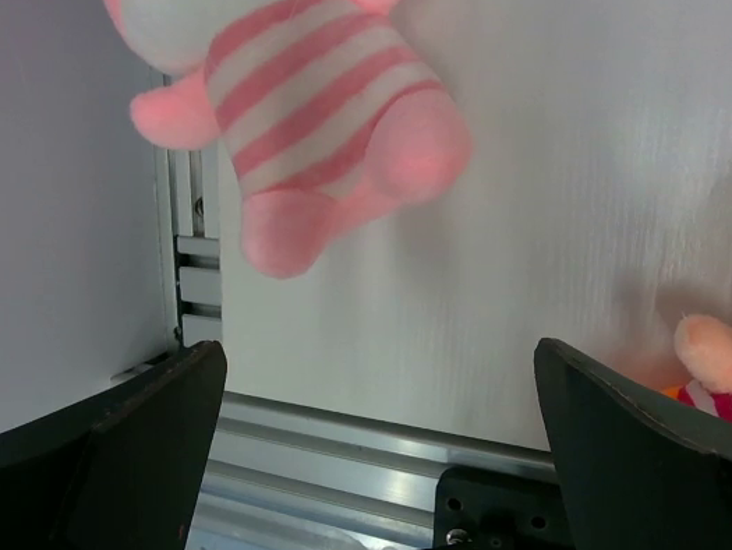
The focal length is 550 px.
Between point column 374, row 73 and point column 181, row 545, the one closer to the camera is point column 181, row 545.
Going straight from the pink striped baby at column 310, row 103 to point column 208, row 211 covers 14.2cm.
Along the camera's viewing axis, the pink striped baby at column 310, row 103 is 19.3cm out.
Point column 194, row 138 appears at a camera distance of 22.7cm.
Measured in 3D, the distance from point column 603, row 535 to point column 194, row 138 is 20.1cm.
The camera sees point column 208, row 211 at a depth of 31.4cm.
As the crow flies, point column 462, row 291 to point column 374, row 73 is 11.0cm.
